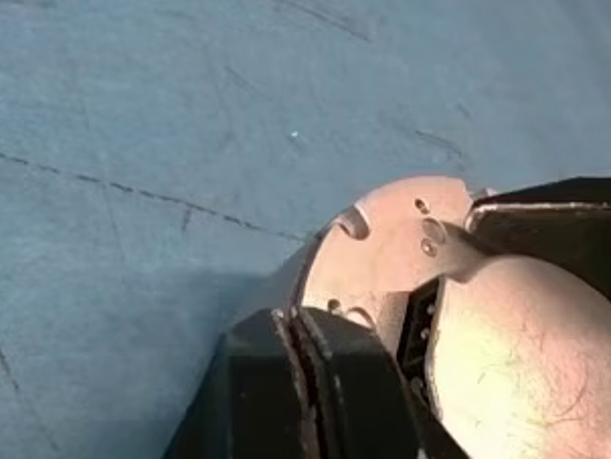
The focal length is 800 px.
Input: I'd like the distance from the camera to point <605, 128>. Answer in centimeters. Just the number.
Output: 33.2
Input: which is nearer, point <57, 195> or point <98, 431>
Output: point <98, 431>
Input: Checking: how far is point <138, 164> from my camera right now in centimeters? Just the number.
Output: 16.2
